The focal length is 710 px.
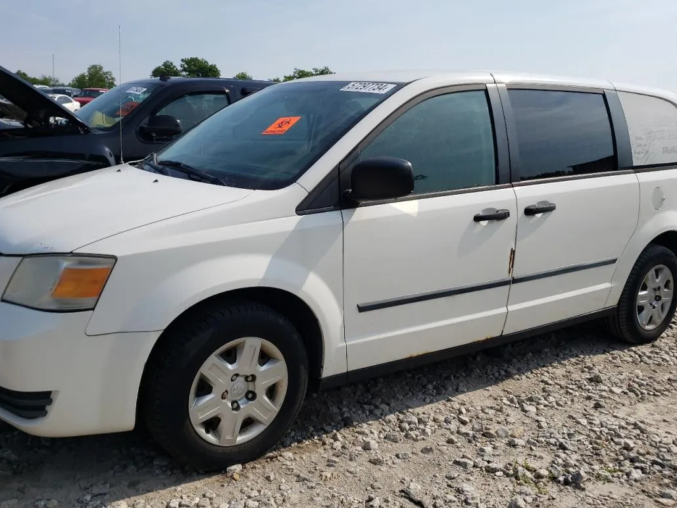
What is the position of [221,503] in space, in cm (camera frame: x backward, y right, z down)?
(-289, -47, 101)

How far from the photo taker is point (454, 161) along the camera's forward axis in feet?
12.1

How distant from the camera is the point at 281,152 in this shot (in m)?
3.42

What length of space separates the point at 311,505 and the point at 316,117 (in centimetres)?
184

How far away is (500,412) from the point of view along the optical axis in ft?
12.6

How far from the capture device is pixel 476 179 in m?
3.75

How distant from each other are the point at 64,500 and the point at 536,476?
79.4 inches

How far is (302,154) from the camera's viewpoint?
3.33 metres

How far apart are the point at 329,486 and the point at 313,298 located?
81 centimetres

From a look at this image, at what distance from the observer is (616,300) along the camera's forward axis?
183 inches

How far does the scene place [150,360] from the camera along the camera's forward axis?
2.87 metres

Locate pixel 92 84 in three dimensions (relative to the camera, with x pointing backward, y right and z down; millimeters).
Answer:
(-11850, -4126, -2841)

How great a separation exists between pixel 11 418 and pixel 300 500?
1197mm

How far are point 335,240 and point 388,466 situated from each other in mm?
1051

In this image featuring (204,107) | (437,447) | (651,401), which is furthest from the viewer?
(204,107)

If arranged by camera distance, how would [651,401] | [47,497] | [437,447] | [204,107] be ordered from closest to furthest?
[47,497]
[437,447]
[651,401]
[204,107]

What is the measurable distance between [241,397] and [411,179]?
1.20 meters

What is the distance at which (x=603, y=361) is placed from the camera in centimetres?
467

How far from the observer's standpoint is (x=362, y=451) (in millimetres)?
3371

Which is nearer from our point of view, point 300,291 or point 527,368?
point 300,291

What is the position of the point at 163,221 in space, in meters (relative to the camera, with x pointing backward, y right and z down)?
(-2.88, -0.71, -0.13)

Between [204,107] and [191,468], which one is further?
[204,107]

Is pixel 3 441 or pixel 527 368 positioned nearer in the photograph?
pixel 3 441
